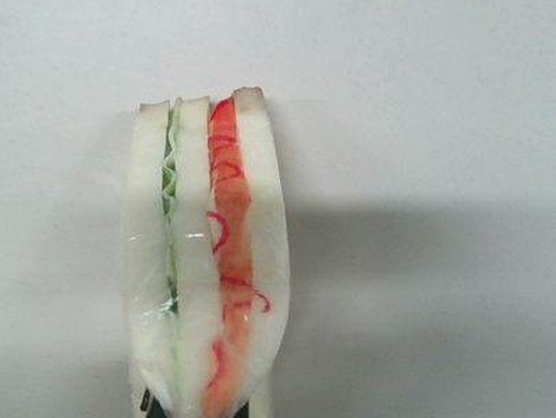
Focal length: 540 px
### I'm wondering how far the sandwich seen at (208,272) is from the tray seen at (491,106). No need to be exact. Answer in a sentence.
A string stretched from the tray seen at (491,106) to the sandwich seen at (208,272) would measure 14 centimetres.

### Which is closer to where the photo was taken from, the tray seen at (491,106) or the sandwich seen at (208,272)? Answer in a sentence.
Of the tray seen at (491,106) and the sandwich seen at (208,272), the camera is closer to the sandwich.

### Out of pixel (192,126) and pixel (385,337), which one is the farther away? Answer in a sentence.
Of pixel (192,126) and pixel (385,337), the one with the larger depth is pixel (385,337).

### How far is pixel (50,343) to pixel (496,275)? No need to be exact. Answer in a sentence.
The estimated distance from pixel (496,275) to pixel (50,343) is 20 centimetres.

